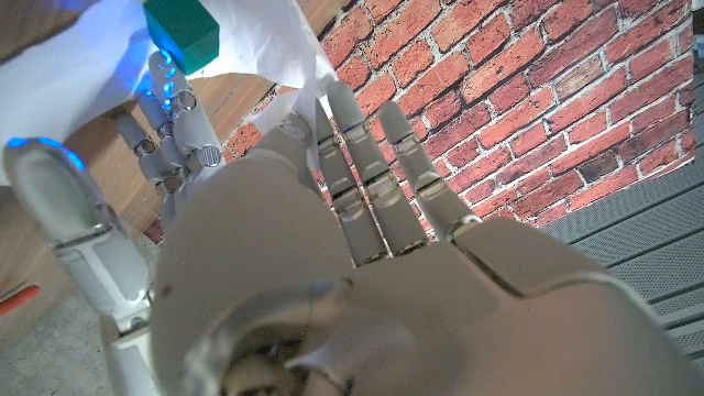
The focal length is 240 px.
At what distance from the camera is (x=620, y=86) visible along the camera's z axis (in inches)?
22.92

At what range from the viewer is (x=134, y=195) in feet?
1.272

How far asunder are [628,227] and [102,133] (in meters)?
1.755

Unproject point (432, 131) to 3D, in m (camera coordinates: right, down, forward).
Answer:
(0.228, -0.178, 0.648)

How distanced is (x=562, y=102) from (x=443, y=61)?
31.8 cm

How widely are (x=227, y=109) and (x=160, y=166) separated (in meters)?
0.286

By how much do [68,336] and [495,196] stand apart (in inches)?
50.93

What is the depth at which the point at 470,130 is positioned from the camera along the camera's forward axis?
2.111 ft

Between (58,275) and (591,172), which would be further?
(591,172)

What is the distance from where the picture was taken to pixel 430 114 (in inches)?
24.68

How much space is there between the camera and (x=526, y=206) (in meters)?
0.757

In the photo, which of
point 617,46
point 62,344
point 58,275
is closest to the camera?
point 58,275

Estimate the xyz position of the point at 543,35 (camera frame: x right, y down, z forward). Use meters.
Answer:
(0.434, -0.341, 0.538)

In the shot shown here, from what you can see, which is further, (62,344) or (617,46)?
(62,344)

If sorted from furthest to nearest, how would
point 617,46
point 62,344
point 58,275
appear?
point 62,344 > point 617,46 > point 58,275

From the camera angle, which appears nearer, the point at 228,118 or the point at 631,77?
the point at 228,118

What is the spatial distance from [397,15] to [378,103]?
169 mm

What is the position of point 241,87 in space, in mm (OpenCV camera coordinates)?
(-166, -170, 387)

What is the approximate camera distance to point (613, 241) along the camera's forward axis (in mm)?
1166

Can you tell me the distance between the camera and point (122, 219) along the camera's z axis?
1.505ft

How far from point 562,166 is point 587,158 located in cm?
6.1

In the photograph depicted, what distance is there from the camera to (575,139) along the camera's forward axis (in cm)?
65.0

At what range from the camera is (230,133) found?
65.3cm
